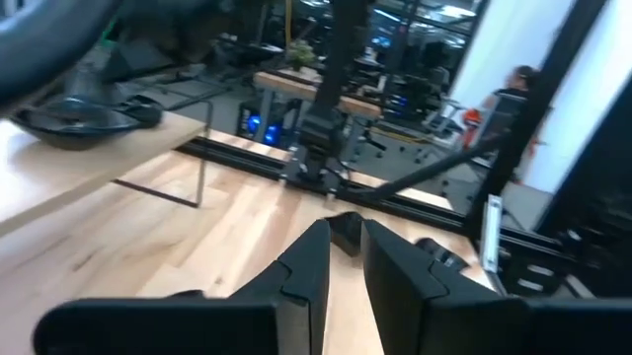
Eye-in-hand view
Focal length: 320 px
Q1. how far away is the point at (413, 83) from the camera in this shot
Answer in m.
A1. 2.579 m.

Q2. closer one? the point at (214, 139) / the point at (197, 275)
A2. Pretty sure it's the point at (197, 275).

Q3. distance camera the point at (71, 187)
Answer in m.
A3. Roughly 0.258 m from the viewpoint.

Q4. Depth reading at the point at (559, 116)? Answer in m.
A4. It's about 3.173 m away.

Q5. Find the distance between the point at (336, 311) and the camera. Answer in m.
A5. About 0.408 m from the camera.

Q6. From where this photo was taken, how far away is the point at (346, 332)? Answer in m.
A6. It's about 0.380 m away.

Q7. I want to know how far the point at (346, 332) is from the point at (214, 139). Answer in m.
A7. Roughly 0.597 m in a straight line.

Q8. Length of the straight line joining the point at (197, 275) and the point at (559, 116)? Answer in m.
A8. Around 3.858 m.

